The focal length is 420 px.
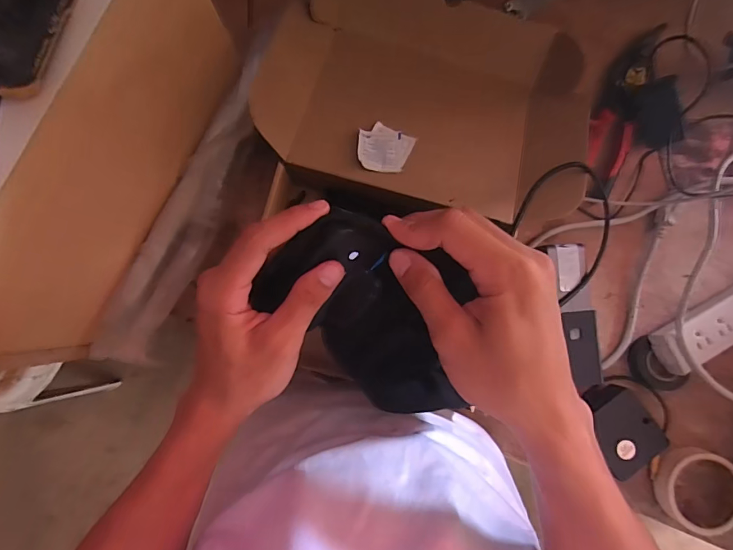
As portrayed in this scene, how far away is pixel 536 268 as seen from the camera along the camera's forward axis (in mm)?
229

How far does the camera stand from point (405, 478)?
0.324m

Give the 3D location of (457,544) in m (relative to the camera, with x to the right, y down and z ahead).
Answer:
(0.060, 0.177, 0.279)

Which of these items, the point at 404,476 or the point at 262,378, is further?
the point at 404,476

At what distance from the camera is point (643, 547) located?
0.248 metres

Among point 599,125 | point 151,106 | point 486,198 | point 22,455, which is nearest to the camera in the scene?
point 151,106

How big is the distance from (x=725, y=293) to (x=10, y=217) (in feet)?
2.359

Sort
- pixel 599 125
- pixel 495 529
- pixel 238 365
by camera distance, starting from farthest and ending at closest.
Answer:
pixel 599 125, pixel 495 529, pixel 238 365

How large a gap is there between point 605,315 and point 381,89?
394mm

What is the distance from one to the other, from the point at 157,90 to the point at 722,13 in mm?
703

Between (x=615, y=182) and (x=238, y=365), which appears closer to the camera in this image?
(x=238, y=365)

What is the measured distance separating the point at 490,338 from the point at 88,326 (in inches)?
17.96

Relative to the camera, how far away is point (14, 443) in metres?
1.402

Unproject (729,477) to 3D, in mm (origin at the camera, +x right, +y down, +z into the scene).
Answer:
(421, 235, 491)

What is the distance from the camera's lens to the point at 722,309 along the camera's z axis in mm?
489

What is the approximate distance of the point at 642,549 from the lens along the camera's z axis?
0.811 ft

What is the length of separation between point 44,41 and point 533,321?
0.372 m

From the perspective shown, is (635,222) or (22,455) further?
(22,455)

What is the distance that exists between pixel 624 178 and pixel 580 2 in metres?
0.243

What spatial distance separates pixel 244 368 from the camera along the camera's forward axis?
0.261m

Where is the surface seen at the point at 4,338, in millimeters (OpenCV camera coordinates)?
(-326, 57, 382)

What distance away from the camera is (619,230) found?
20.86 inches

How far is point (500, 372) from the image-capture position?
221 mm
